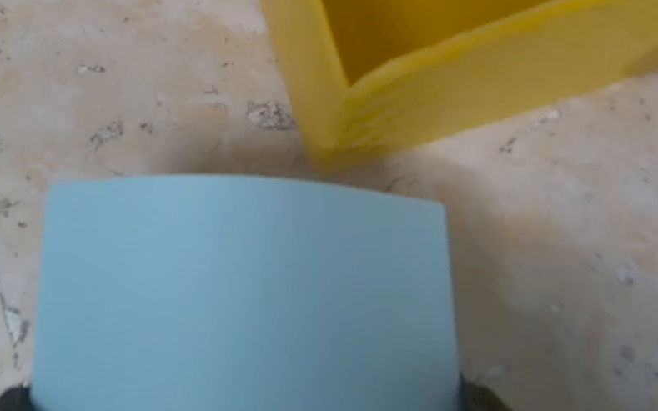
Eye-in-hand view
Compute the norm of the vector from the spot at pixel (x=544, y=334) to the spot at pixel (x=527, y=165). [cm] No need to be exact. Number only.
4
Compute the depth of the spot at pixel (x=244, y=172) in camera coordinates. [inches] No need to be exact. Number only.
5
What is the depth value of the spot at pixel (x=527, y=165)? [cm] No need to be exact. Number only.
15
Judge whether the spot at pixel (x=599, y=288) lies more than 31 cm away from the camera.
no
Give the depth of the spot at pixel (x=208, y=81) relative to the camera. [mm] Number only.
141
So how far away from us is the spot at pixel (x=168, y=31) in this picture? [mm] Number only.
142
